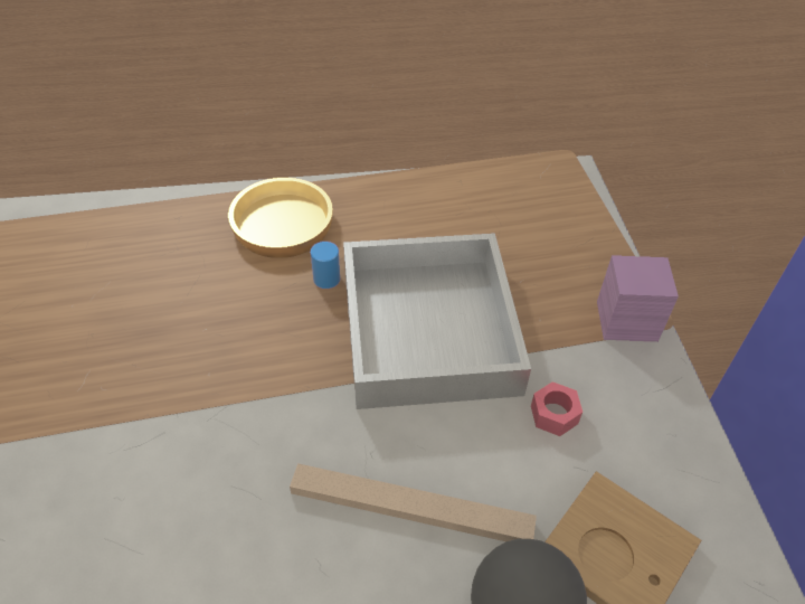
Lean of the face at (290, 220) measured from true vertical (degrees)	90
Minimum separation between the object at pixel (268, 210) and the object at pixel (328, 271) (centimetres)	2
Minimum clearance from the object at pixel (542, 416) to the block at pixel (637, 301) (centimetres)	7
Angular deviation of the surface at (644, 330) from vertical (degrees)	0
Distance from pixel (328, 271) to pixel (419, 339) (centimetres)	10
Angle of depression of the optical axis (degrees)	49
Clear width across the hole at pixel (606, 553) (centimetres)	4
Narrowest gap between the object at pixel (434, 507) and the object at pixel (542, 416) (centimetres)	7
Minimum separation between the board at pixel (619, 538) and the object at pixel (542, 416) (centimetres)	4
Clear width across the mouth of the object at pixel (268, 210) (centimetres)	8
